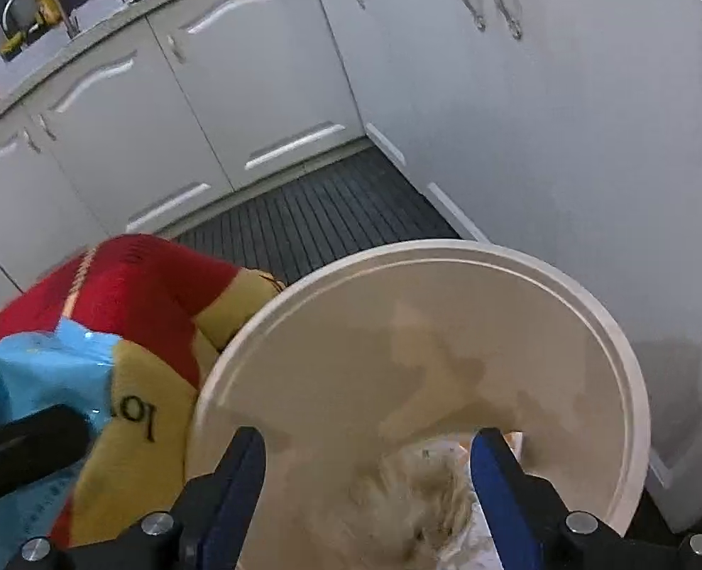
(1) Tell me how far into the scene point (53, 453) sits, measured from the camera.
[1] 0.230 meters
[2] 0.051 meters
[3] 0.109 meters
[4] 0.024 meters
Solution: 3
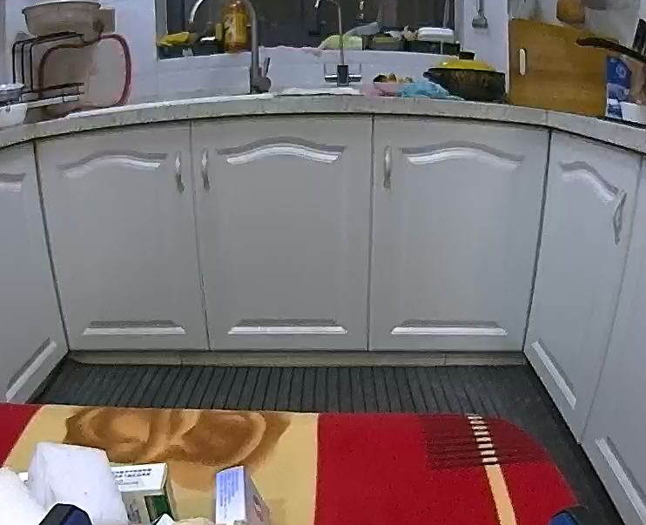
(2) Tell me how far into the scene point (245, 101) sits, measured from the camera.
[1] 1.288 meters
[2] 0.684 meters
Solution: 1
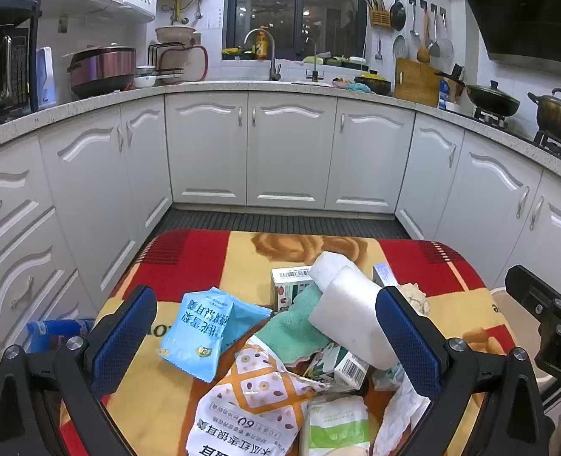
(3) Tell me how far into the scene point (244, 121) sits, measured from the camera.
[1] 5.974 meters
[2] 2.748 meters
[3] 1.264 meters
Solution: 3
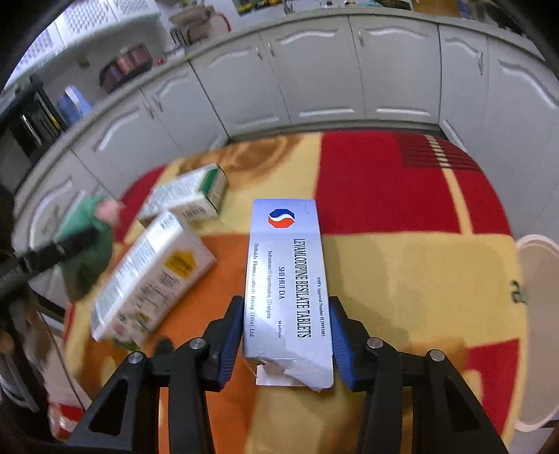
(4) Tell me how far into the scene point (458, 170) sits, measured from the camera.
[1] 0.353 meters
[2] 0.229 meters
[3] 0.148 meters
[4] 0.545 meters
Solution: 3
